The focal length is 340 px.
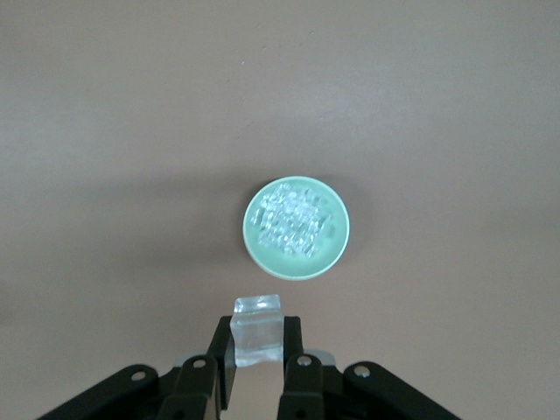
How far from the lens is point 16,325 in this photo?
529 mm

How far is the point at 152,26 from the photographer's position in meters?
0.433

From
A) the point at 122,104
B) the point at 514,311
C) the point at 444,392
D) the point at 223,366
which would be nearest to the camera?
the point at 223,366

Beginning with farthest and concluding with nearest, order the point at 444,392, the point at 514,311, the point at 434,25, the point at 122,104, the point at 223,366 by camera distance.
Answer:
the point at 444,392 > the point at 514,311 > the point at 122,104 > the point at 434,25 > the point at 223,366

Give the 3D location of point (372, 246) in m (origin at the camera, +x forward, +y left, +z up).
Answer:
(0.487, -0.130, -0.050)

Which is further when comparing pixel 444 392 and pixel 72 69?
pixel 444 392

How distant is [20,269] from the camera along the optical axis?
509mm

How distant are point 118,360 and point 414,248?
490 mm

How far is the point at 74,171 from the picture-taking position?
18.71 inches

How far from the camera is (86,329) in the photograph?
0.527 m

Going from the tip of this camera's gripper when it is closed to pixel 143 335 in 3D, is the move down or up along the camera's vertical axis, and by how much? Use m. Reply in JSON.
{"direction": "down", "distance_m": 0.135}

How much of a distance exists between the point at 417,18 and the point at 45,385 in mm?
780

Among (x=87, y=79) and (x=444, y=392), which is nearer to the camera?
(x=87, y=79)

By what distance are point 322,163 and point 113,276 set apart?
1.158 feet

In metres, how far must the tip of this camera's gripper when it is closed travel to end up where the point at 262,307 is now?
0.016

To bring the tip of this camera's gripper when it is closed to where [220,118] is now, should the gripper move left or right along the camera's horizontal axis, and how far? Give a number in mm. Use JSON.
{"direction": "left", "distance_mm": 71}

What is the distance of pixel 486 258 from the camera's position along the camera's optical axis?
0.486m

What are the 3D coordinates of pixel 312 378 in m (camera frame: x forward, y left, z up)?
(0.107, -0.010, -0.053)

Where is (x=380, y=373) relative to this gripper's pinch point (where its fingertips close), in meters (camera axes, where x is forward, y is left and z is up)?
(-0.056, -0.042, 0.008)

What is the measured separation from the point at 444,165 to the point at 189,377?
0.448 m

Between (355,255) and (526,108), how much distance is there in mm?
297

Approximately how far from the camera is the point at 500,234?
1.569 feet

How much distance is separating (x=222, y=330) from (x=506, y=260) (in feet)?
1.607

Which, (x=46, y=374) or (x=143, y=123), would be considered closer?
(x=143, y=123)

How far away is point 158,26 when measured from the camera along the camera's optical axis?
0.433 m

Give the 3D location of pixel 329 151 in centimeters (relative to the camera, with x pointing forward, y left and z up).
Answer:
(46.1, -6.5, 8.1)

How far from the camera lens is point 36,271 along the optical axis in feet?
1.668
